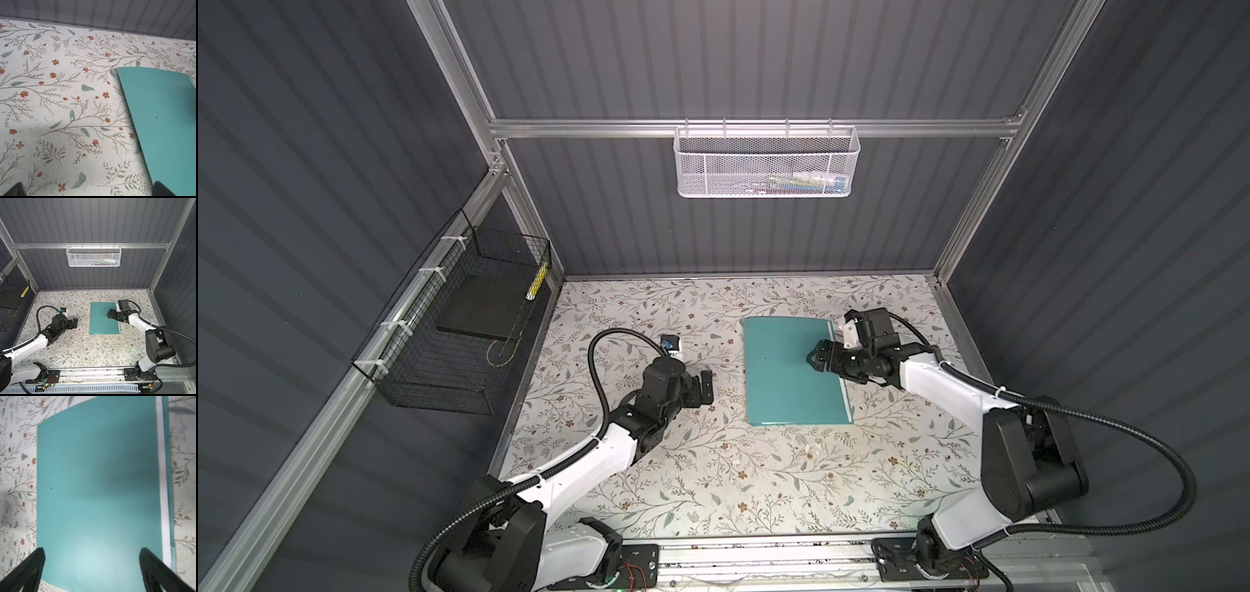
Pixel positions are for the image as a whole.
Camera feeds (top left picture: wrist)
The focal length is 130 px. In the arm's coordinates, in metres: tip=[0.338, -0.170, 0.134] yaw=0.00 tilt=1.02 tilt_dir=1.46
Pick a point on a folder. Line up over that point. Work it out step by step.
Folder: pixel (183, 130)
Spot straight below the gripper: (72, 195)
Gap right in the image ~ 0.237 m
Gap up in the image ~ 0.116 m
Image right, in the arm's axes = (cos(yaw), sin(yaw)) = (cos(0.00), sin(0.00)) = (1.000, 0.000)
Image up, in the arm's axes = (-sin(yaw), cos(yaw)) = (0.000, 1.000)
Move = gap right * image right + gap up * image up = 0.237 * (1.000, 0.000) + 0.116 * (0.000, 1.000) = (0.237, 0.116) m
New position = tip + move = (0.338, -0.170) + (0.237, 0.116) = (0.575, -0.054) m
Distance to move = sqrt(0.237**2 + 0.116**2) = 0.264 m
Already lined up (within 0.02 m)? 0.264 >= 0.02, so no
